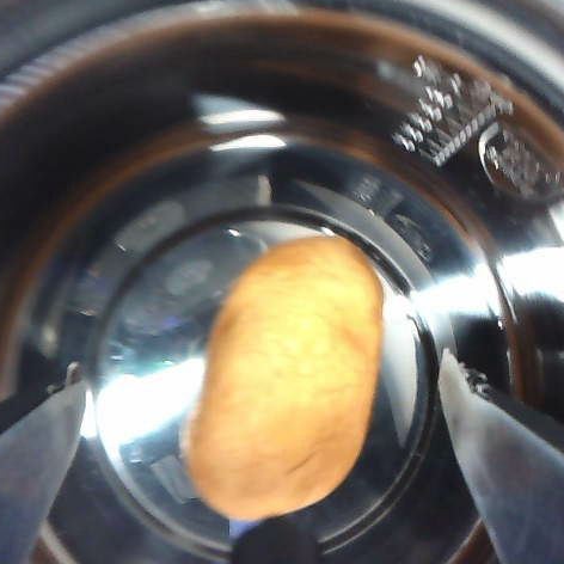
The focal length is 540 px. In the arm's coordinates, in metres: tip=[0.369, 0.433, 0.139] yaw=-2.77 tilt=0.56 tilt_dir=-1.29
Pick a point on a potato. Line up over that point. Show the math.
Potato: pixel (288, 373)
Spot straight below the gripper: (265, 379)
Offset right in the image ~ 0.006 m
Offset up in the image ~ 0.001 m
Image right, in the arm's axes = (cos(yaw), sin(yaw)) = (cos(-2.77), sin(-2.77)) = (-0.932, -0.363)
Image up, in the arm's axes = (-sin(yaw), cos(yaw)) = (0.363, -0.932)
Move = offset right * image right + offset up * image up = 0.006 * (-0.932, -0.363) + 0.001 * (0.363, -0.932) = (-0.005, -0.003) m
Goal = tip + move = (0.369, 0.433) + (-0.005, -0.003) = (0.364, 0.430) m
Distance to move = sqrt((-0.005)**2 + (-0.003)**2) = 0.006 m
Lined up already (within 0.02 m)? 0.006 < 0.02, so yes
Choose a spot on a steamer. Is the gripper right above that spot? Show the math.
Steamer: pixel (497, 267)
Spot straight below the gripper: (265, 379)
Offset right in the image ~ 0.078 m
Offset up in the image ~ 0.037 m
Image right, in the arm's axes = (cos(yaw), sin(yaw)) = (cos(-2.77), sin(-2.77)) = (-0.932, -0.363)
Image up, in the arm's axes = (-sin(yaw), cos(yaw)) = (0.363, -0.932)
Move = offset right * image right + offset up * image up = 0.078 * (-0.932, -0.363) + 0.037 * (0.363, -0.932) = (-0.059, -0.063) m
Goal = tip + move = (0.369, 0.433) + (-0.059, -0.063) = (0.310, 0.370) m
Distance to move = sqrt((-0.059)**2 + (-0.063)**2) = 0.086 m
Lined up (within 0.02 m)? 0.086 >= 0.02, so no
